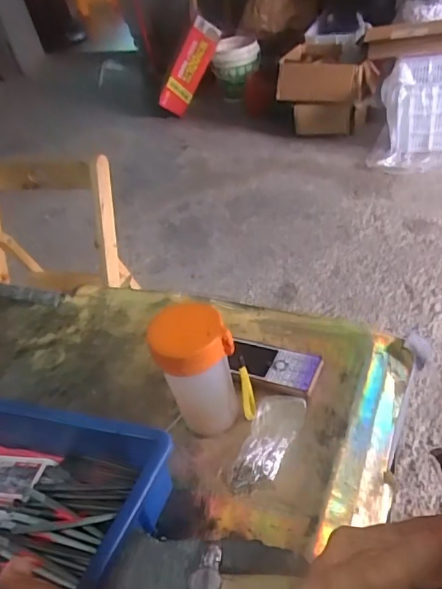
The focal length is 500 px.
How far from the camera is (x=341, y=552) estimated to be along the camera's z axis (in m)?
0.304

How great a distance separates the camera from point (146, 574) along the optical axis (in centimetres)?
35.8

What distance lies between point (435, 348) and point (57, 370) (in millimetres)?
967

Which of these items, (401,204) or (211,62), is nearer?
(401,204)

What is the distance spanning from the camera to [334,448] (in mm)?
471

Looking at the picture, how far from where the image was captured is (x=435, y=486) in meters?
0.955

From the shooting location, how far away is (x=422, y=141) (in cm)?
195.3

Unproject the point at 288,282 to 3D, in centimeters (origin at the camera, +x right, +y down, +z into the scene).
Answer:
(21.7, -3.3, 159.4)

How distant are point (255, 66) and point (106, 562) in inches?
101.61

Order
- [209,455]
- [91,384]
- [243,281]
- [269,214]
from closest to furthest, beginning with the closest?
[209,455] < [91,384] < [243,281] < [269,214]

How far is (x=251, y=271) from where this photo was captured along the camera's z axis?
5.505 ft

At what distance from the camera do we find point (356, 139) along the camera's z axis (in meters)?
2.182

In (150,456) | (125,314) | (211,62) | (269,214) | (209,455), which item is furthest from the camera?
(211,62)

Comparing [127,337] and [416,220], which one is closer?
[127,337]

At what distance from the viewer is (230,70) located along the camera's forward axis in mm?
2495

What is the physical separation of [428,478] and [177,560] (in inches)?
31.19

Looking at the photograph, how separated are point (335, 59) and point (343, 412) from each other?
202.1 centimetres

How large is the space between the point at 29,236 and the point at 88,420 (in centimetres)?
186.1

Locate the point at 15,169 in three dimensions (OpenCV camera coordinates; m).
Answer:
(-0.432, -0.256, 1.170)

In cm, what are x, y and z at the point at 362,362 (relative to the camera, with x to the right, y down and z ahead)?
(16.3, 7.9, 55.7)

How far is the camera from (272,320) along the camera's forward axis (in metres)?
0.627

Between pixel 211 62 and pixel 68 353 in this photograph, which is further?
pixel 211 62

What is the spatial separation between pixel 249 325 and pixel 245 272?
41.00 inches
